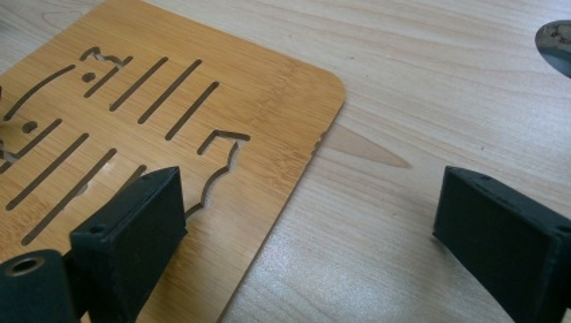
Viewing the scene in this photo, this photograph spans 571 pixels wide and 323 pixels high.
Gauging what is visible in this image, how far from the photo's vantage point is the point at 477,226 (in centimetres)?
7.1

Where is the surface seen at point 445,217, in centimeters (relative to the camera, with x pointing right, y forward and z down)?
(4.6, 8.3, 1.6)

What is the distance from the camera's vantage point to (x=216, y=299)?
0.290 ft

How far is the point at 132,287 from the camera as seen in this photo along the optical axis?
2.38 inches

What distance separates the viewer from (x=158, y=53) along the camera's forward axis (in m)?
0.14

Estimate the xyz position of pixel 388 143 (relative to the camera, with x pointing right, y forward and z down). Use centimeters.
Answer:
(4.2, 11.7, -0.7)

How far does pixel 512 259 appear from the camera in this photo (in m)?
0.06

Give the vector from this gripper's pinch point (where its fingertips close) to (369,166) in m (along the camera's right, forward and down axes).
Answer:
(0.024, 0.000, -0.005)

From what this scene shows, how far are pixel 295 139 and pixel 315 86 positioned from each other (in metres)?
0.03

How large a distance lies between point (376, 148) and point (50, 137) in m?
0.13

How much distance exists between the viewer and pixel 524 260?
59 millimetres

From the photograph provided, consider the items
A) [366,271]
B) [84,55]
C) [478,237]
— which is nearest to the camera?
[478,237]

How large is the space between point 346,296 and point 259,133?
66 mm

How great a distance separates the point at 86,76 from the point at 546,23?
233mm

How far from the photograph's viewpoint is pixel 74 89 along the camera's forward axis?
128mm

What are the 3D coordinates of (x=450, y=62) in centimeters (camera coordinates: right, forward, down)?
(8.0, 14.0, -4.8)

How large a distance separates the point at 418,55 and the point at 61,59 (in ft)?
0.56

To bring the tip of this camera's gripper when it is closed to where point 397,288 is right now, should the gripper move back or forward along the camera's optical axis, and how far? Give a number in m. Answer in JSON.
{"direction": "back", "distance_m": 0.021}

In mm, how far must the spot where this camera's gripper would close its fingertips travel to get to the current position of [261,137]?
24

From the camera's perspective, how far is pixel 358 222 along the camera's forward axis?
0.333 ft

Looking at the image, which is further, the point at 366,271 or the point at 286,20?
the point at 286,20

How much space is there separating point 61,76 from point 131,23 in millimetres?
43

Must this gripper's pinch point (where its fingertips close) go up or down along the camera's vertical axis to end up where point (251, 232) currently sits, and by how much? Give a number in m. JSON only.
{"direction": "down", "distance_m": 0.017}

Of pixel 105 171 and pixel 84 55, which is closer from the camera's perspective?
pixel 105 171

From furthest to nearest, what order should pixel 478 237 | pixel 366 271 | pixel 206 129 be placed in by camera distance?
pixel 206 129, pixel 366 271, pixel 478 237

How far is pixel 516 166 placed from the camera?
11.3 centimetres

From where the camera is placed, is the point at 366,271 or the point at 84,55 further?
the point at 84,55
